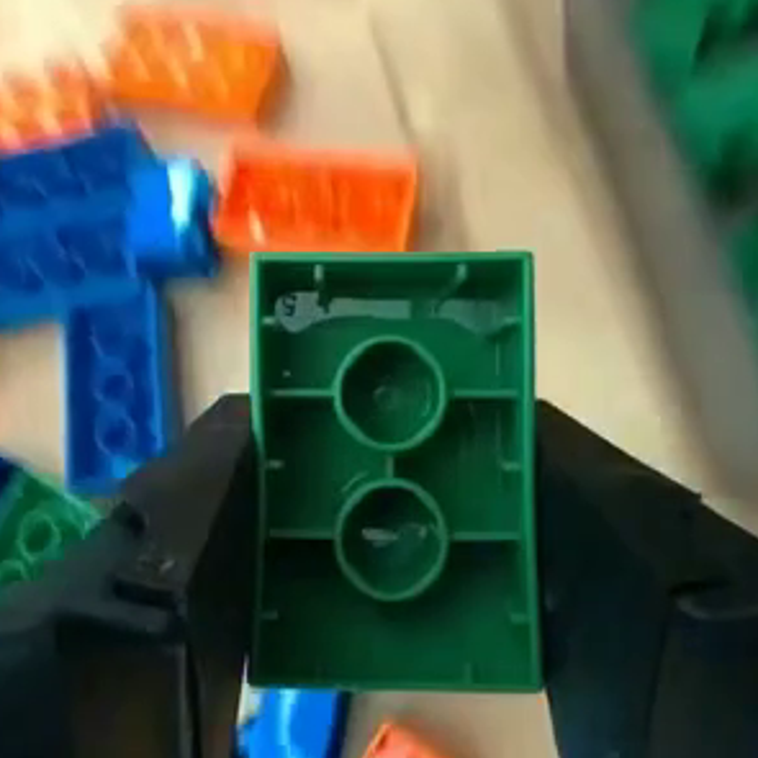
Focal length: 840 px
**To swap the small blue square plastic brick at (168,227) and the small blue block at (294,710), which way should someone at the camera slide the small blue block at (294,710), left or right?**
left

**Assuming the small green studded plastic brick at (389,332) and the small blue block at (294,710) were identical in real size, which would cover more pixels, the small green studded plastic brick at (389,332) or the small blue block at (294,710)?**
the small green studded plastic brick

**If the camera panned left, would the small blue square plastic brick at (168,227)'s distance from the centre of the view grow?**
no

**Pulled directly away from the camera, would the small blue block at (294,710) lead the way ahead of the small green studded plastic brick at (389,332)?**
yes

